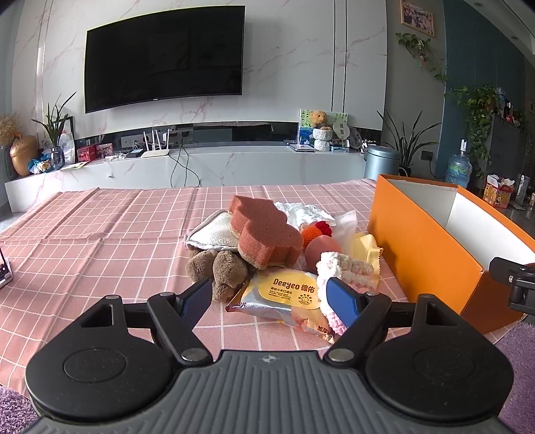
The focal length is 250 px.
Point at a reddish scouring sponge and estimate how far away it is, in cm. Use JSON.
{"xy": [268, 241], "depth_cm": 28.0}
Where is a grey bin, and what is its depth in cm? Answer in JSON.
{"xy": [383, 160], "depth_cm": 152.3}
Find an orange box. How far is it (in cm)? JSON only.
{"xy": [439, 235], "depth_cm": 24.0}
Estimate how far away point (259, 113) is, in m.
1.717
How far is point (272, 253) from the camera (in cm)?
27.9
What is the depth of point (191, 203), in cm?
57.0
